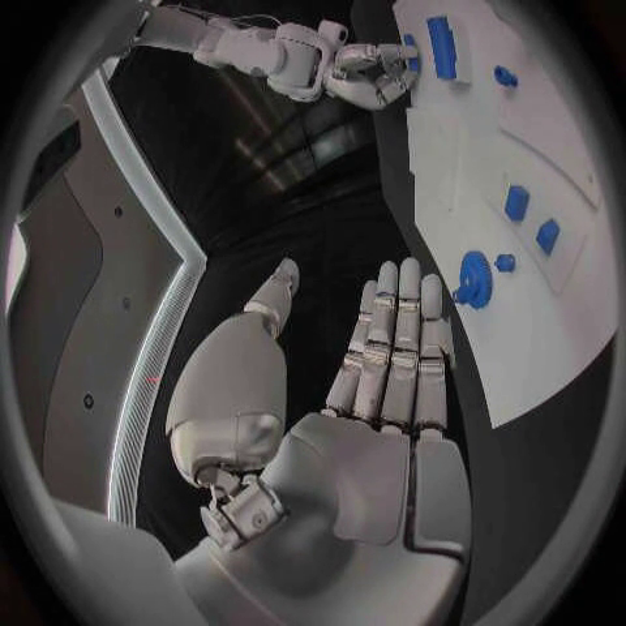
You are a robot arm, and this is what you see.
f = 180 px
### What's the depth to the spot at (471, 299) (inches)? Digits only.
6.7

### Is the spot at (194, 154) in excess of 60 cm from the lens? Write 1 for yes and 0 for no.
1

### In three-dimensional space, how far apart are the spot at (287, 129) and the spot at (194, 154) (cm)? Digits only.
71.7

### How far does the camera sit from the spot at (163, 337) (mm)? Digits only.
1143

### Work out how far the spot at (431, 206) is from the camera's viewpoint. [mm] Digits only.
259

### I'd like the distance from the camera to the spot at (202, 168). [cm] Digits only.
101.4

